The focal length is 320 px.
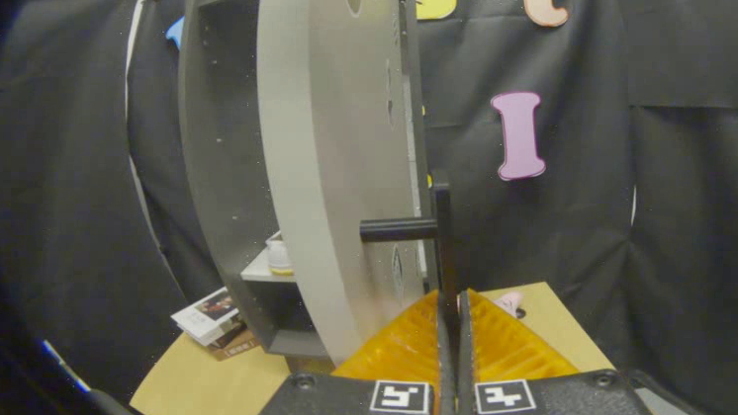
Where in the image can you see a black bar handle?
(438, 228)

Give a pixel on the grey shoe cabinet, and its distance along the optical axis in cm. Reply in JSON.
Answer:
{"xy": [226, 134], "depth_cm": 58.0}

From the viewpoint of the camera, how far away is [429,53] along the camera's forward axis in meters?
0.84

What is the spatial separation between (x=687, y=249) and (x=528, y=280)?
0.59 meters

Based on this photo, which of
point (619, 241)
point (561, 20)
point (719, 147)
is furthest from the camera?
point (619, 241)

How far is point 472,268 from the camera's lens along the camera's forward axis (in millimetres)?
1057

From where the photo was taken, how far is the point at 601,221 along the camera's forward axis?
883mm

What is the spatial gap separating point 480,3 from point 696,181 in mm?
929

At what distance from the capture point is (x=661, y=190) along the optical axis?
67.7 cm

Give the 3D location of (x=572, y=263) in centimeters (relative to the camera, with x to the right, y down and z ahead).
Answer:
(71.0, 25.9, 96.6)

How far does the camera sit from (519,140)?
34.29 inches

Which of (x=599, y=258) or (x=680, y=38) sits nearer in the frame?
(x=680, y=38)

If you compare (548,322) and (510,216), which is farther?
(510,216)

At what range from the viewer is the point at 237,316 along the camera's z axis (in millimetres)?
772

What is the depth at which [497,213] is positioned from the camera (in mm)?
969

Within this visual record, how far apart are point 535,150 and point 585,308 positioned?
78.3 centimetres

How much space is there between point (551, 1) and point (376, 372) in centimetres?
115.0

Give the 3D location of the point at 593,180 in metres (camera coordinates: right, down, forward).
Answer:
(0.722, -0.084, 0.850)

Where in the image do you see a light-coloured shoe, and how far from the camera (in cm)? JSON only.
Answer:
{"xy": [279, 255], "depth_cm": 54.3}

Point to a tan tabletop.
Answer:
[201, 391]

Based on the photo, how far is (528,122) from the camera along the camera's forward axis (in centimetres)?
84.5
